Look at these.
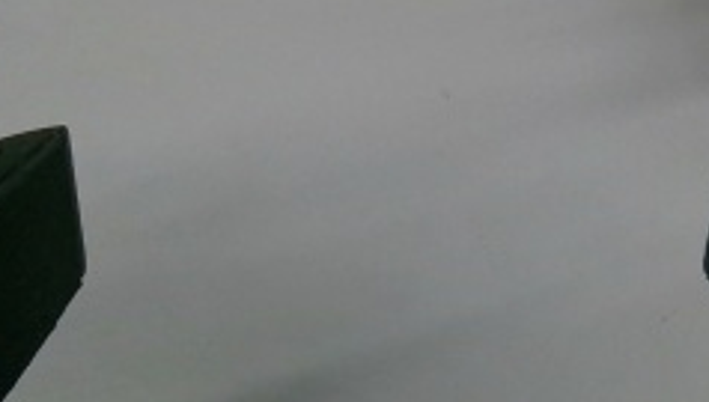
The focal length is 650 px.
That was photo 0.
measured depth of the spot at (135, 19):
18.2 centimeters
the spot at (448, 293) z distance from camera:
15.6 centimeters
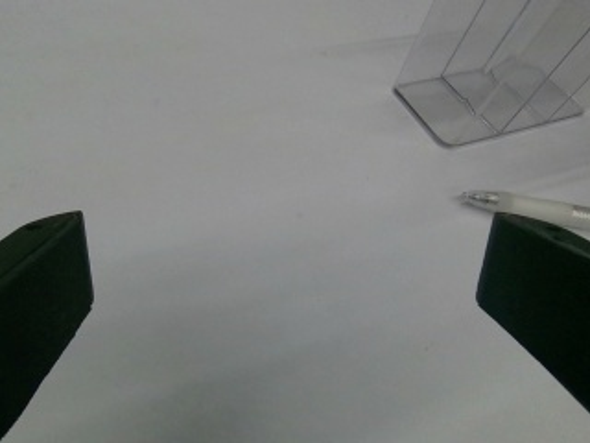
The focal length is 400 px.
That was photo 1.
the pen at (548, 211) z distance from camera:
22.0 centimeters
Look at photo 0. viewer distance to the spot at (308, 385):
14.3 centimeters
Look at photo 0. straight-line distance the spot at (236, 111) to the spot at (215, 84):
1.0 centimeters
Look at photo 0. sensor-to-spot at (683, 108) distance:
19.0 centimeters
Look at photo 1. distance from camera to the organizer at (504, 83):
21.7 centimeters
